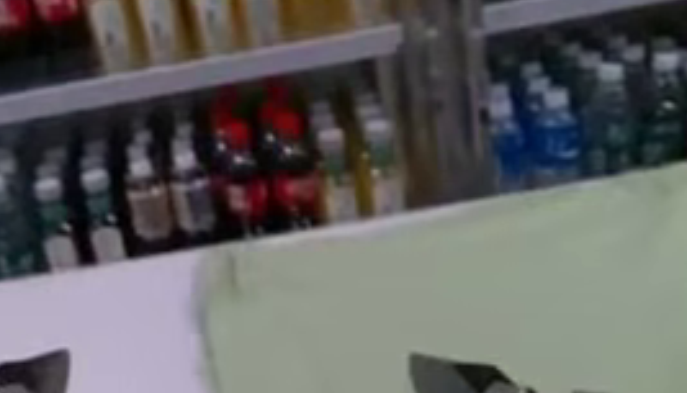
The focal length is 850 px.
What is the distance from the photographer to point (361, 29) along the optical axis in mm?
1197

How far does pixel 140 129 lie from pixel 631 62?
0.761 meters

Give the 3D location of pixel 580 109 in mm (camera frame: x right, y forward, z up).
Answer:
(342, 1338, 132)

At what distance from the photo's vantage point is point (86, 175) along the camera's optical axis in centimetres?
122.7

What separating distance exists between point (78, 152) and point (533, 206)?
974 millimetres

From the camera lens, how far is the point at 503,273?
0.468 meters

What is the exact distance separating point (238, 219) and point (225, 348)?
864 millimetres

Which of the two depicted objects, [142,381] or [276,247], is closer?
[142,381]

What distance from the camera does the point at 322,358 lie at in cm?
41.5

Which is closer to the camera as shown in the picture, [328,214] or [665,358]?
[665,358]

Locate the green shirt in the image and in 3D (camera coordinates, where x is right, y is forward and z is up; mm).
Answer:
(652, 319), at (138, 423, -56)

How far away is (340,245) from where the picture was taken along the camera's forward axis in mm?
511

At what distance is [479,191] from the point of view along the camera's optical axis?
1.267m

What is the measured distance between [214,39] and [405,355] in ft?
2.775

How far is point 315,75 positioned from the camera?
142.2 centimetres

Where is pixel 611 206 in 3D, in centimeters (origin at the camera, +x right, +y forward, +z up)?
(14.9, 52.0, -0.5)

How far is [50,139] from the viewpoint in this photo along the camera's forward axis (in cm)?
138.7

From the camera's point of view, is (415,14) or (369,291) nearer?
(369,291)
